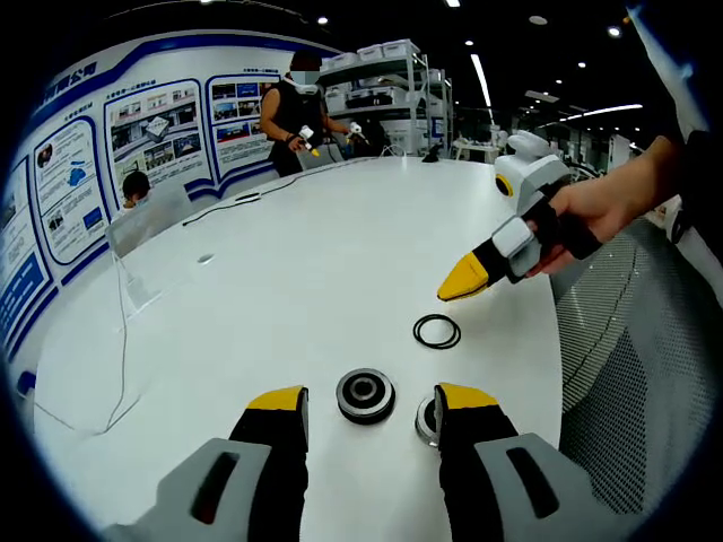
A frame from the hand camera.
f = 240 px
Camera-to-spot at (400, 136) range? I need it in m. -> Depth: 2.340 metres.
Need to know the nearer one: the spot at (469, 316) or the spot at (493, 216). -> The spot at (469, 316), it seems.
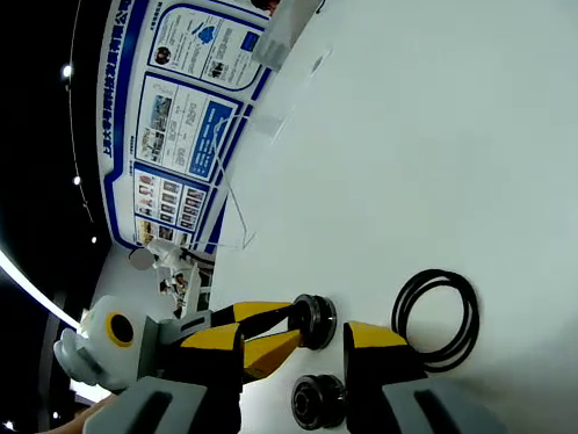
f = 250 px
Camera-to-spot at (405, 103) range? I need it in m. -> Depth: 0.157 metres.
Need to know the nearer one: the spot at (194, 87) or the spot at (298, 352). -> The spot at (298, 352), it seems.
